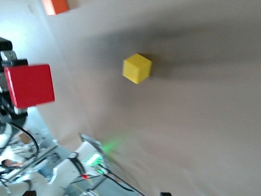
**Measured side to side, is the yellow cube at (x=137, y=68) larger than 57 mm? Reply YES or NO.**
YES

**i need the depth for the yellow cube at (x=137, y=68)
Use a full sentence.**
In this image, the depth of the yellow cube at (x=137, y=68) is roughly 507 mm.

